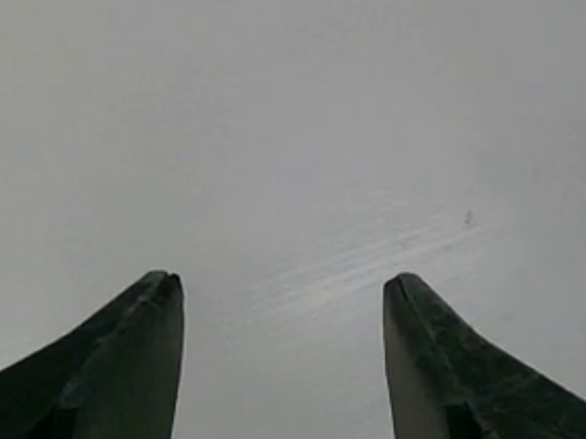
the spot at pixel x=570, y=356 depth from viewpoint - 0.39 m
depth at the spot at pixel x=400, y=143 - 0.40 m
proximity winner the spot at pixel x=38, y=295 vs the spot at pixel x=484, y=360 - the spot at pixel x=484, y=360
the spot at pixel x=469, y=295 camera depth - 0.39 m
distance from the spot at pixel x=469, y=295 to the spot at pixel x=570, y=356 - 0.06 m
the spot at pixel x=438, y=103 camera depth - 0.40 m
